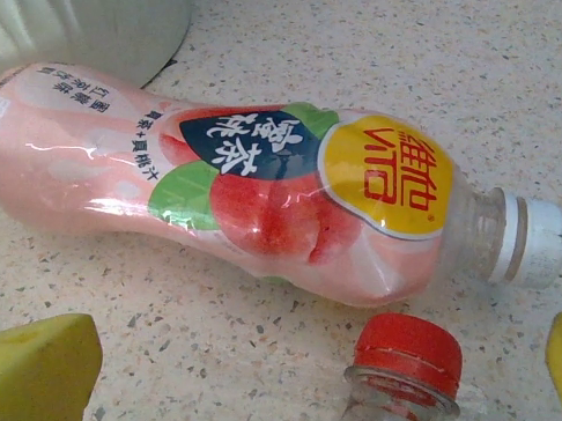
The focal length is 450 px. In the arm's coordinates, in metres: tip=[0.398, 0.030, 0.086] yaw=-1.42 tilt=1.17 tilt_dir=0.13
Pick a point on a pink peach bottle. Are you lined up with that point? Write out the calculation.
Pink peach bottle: pixel (233, 176)
Where the gripper would land if it went straight down: (311, 419)
Gap right in the picture ≈ -0.025 m
Gap up in the picture ≈ 0.052 m
Picture right, in the arm's axes = (cos(yaw), sin(yaw)) = (cos(-1.42), sin(-1.42)) = (0.150, -0.989)
Picture up, in the arm's axes = (-sin(yaw), cos(yaw)) = (0.989, 0.150)
Move = gap right × picture right + gap up × picture up = -0.025 × (0.150, -0.989) + 0.052 × (0.989, 0.150) = (0.048, 0.033) m
Goal = tip + move = (0.398, 0.030) + (0.048, 0.033) = (0.446, 0.063) m
Distance to move = √(0.048² + 0.033²) = 0.058 m
Lined up (within 0.02 m)? 0.058 ≥ 0.02, so no
